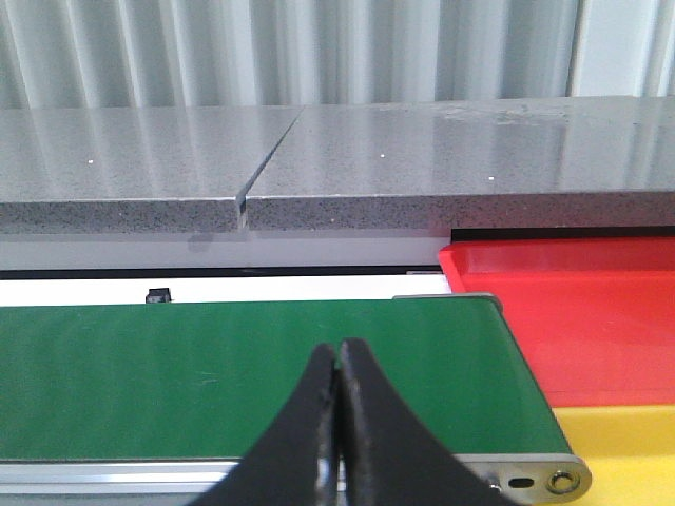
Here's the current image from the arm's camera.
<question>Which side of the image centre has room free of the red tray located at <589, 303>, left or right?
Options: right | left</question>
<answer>left</answer>
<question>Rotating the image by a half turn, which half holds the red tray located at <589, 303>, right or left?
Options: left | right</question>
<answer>left</answer>
